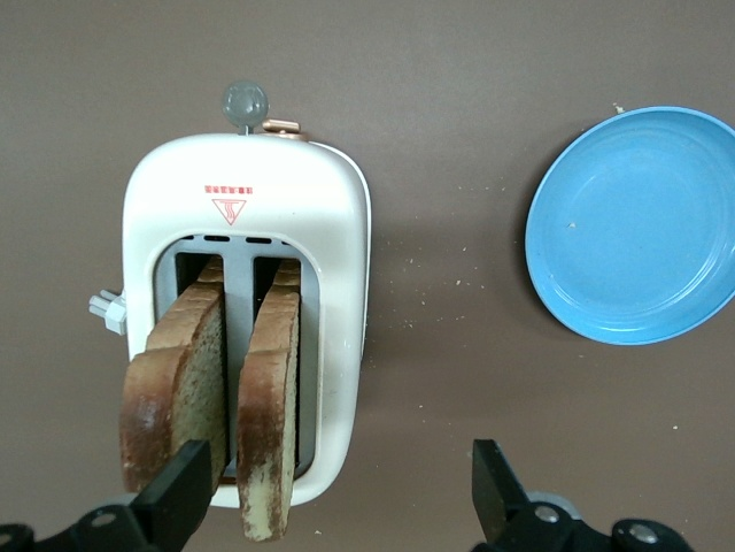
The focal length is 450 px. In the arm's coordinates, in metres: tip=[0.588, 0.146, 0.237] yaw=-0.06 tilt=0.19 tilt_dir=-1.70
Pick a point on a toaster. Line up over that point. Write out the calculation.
Toaster: at (248, 198)
Spot straight below the gripper: (354, 349)
Gap right in the picture: about -0.051 m
Gap up in the picture: about 0.085 m
Picture right, in the arm's axes = (cos(yaw), sin(yaw)) = (cos(-0.06), sin(-0.06)) = (0.998, -0.060)
Picture up, in the arm's axes = (-sin(yaw), cos(yaw)) = (0.060, 0.998)
Move = gap right * picture right + gap up * picture up = -0.051 * (0.998, -0.060) + 0.085 * (0.060, 0.998) = (-0.046, 0.088) m
Target = tip + move = (0.588, 0.146) + (-0.046, 0.088) = (0.542, 0.234) m
Distance to move = sqrt((-0.046)^2 + 0.088^2) = 0.099 m
Already lined up (within 0.02 m)? 0.099 >= 0.02, so no
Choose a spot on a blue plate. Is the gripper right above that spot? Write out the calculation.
Blue plate: at (632, 227)
Spot straight below the gripper: (354, 349)
Gap right in the picture: about 0.234 m
Gap up in the picture: about 0.043 m
Picture right, in the arm's axes = (cos(yaw), sin(yaw)) = (cos(-0.06), sin(-0.06)) = (0.998, -0.060)
Picture up, in the arm's axes = (-sin(yaw), cos(yaw)) = (0.060, 0.998)
Move = gap right * picture right + gap up * picture up = 0.234 * (0.998, -0.060) + 0.043 * (0.060, 0.998) = (0.236, 0.029) m
Target = tip + move = (0.588, 0.146) + (0.236, 0.029) = (0.824, 0.175) m
Distance to move = sqrt(0.236^2 + 0.029^2) = 0.238 m
Lined up (within 0.02 m)? 0.238 >= 0.02, so no
